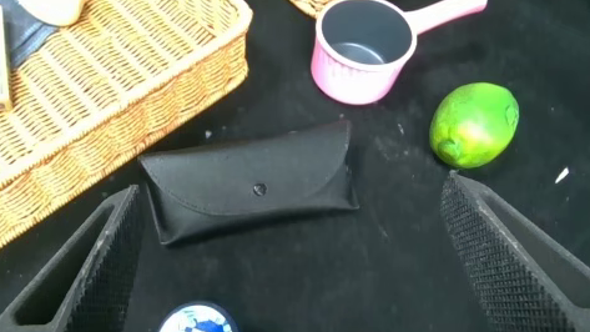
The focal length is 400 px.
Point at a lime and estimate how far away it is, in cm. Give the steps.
Location: (474, 122)
Edges: (460, 167), (488, 83)
Size in pixels = √((488 − 460)² + (167 − 83)²) = 89 px
Real size ≈ 7.0 cm
Depth = focal length × real size / size in pixels = 400 × 7.0 / 89 = 31.5 cm
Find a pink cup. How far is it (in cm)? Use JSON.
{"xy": [366, 31], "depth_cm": 38.6}
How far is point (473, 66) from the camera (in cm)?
41.1
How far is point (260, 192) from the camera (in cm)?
30.8
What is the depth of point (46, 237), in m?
0.316
